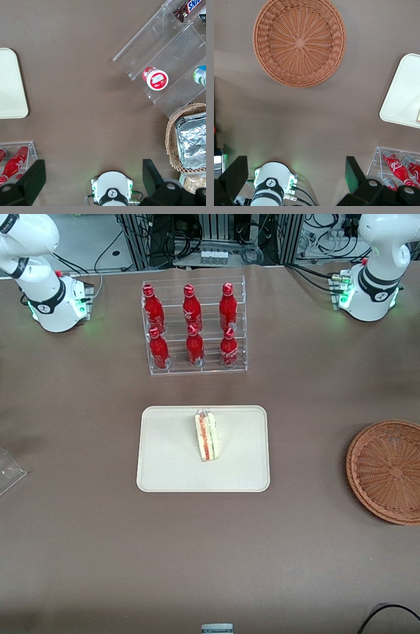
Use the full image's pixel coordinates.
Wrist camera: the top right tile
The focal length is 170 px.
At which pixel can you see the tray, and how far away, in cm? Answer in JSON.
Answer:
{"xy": [406, 94], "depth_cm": 64.0}

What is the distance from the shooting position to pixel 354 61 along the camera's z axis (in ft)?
1.964

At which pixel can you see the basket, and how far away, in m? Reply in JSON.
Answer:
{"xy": [300, 40], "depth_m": 0.565}

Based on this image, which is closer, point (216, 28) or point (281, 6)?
point (281, 6)

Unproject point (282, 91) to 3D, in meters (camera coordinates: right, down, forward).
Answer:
(-0.134, -0.044, 0.638)

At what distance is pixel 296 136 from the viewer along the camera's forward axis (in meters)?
0.710

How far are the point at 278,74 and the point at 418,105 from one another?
544 millimetres

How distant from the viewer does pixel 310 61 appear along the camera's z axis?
0.588 metres

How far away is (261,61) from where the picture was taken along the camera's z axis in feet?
1.779

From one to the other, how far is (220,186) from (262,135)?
63.8 cm

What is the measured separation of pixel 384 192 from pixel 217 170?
2.627 feet

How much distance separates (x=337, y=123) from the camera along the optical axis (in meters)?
0.687

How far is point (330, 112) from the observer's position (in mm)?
669

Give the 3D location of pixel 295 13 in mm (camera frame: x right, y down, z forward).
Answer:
(-69, -288, 536)

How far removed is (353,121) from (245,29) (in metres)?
0.524

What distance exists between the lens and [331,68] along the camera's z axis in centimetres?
56.3

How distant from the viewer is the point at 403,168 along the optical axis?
622 millimetres

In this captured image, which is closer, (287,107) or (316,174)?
(287,107)
